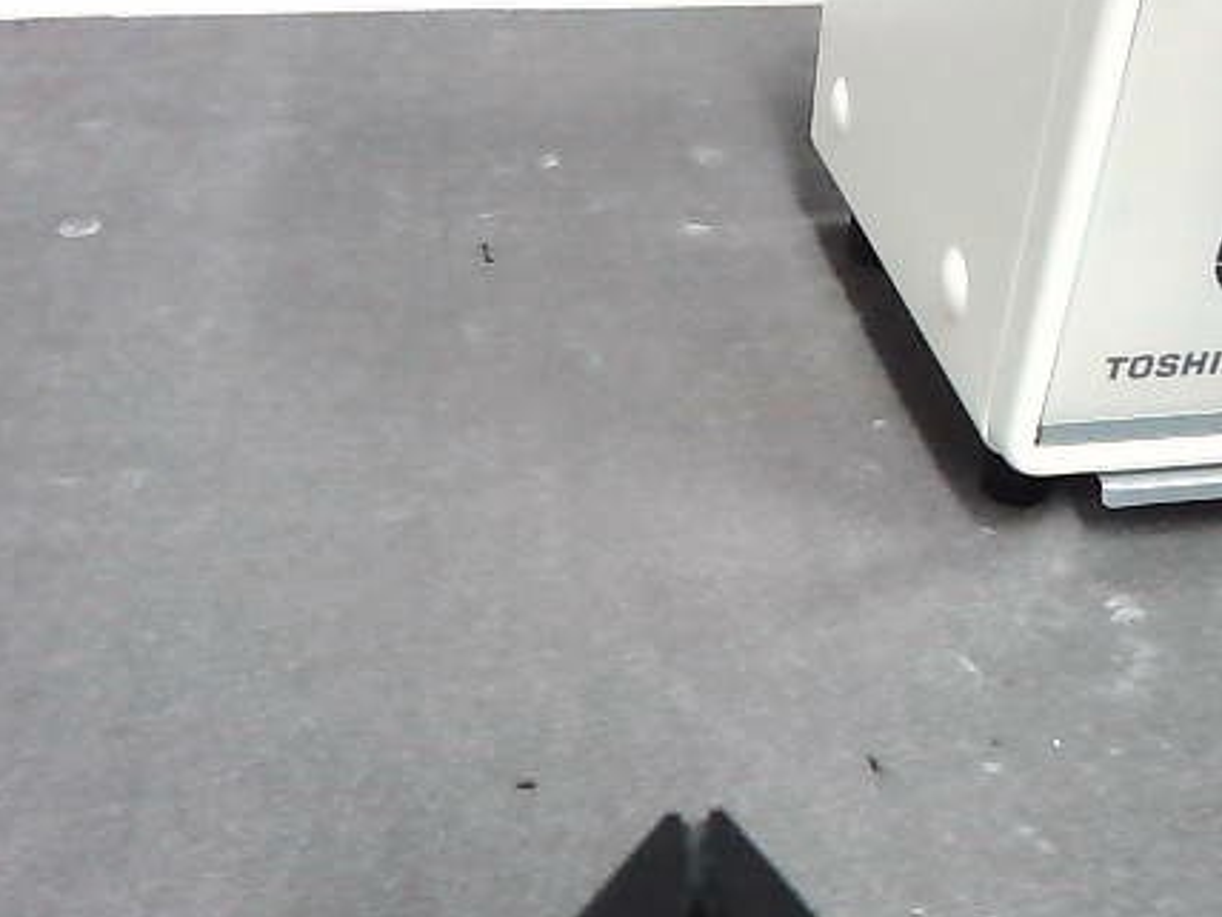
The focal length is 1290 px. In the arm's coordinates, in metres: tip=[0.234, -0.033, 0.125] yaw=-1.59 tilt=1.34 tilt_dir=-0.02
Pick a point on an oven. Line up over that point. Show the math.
Oven: at (1106, 167)
Going straight down, the gripper lands: below the image
Error right in the image: about 0.085 m
Error up in the image: about 0.181 m
Image right, in the arm's axes = (cos(yaw), sin(yaw)) = (cos(-1.59), sin(-1.59)) = (-0.019, -1.000)
Image up, in the arm's axes = (-sin(yaw), cos(yaw)) = (1.000, -0.019)
Move = error right * image right + error up * image up = 0.085 * (-0.019, -1.000) + 0.181 * (1.000, -0.019) = (0.179, -0.088) m
Target = tip + move = (0.234, -0.033) + (0.179, -0.088) = (0.413, -0.121) m
Distance to move = sqrt(0.179^2 + (-0.088)^2) = 0.199 m
Already lined up (within 0.02 m)? 0.199 >= 0.02, so no
